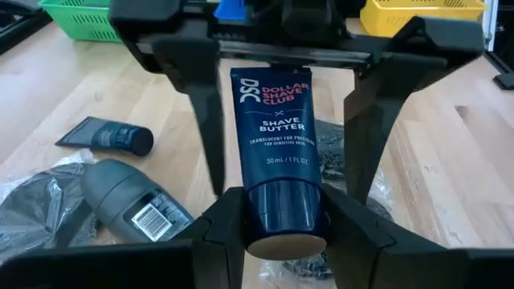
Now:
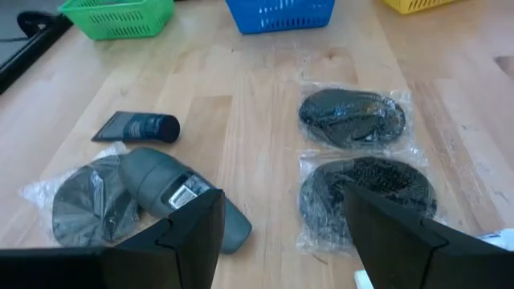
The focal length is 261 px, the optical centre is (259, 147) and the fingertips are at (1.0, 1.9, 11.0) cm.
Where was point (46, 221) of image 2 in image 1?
out of view
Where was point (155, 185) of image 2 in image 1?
[119, 200]
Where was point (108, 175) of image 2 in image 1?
[68, 184]
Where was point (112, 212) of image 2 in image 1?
[67, 225]
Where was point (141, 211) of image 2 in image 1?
[100, 227]
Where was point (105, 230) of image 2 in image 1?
[56, 245]
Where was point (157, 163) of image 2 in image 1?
[124, 177]
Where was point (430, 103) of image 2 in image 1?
[399, 142]
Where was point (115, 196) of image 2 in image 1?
[72, 208]
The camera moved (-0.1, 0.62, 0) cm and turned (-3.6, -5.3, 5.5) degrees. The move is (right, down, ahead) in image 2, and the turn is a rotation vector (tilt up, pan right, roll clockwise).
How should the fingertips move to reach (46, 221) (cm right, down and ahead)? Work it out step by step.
Same point in image 1: out of view, so can't triangulate
Depth by eye: about 22.5 cm
Right of the camera: about -18.6 cm
Down from the camera: about 6.5 cm
Offset = (right, down, depth) - fingertips = (-18.6, 6.5, 22.5) - (1.0, 1.9, 11.0) = (-19.6, 4.6, 11.5) cm
Between the fingers? no
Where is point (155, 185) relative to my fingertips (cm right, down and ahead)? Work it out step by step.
Same point in image 1: (119, 200)
Lens distortion: small
Corrected for the turn = (119, 200) rotated by (3.6, 5.3, -5.5) degrees = (155, 193)
Shift in y = 193 - 185 = 8 px, too small to triangulate
Depth by eye: about 18.4 cm
Right of the camera = (x - centre x) * depth / focal length = (155 - 259) * 18.4 / 261 = -7.3 cm
Down from the camera = (y - centre y) * depth / focal length = (185 - 147) * 18.4 / 261 = 2.7 cm
Offset = (right, down, depth) - fingertips = (-7.3, 2.7, 18.4) - (1.0, 1.9, 11.0) = (-8.3, 0.8, 7.4) cm
Between the fingers? no
